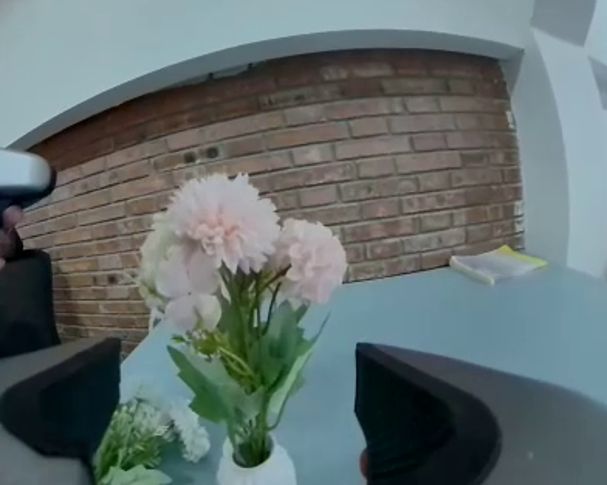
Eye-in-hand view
[request] Less than 18 centimeters between the lens and the surface at (147, 76)?
[reply] No.
[request] What's the distance to the surface at (403, 343) from the camera position?
[reply] 41.9 centimeters.
[request] The surface at (107, 242) or the surface at (395, 312): which one is farther away from the camera?
[reply] The surface at (107, 242).
[request] How far does the surface at (113, 213) lie from the point of view of this shot?
[reply] 60.6 centimeters.
